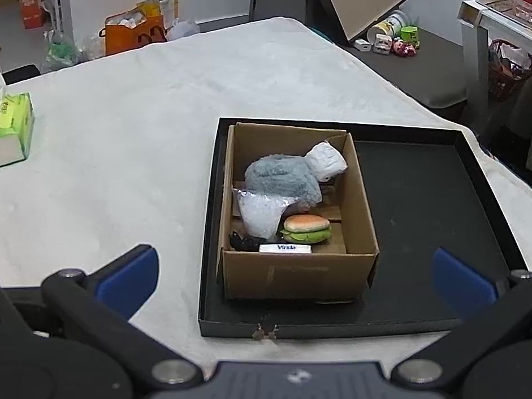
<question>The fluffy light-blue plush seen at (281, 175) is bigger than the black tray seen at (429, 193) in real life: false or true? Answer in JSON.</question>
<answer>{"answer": "false"}</answer>
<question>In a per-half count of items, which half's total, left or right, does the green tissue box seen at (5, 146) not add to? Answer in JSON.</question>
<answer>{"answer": "right"}</answer>
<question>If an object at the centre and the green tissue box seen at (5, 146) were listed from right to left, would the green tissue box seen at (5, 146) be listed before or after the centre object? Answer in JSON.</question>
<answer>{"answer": "after"}</answer>
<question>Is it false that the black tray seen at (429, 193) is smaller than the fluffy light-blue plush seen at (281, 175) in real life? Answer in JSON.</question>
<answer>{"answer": "yes"}</answer>
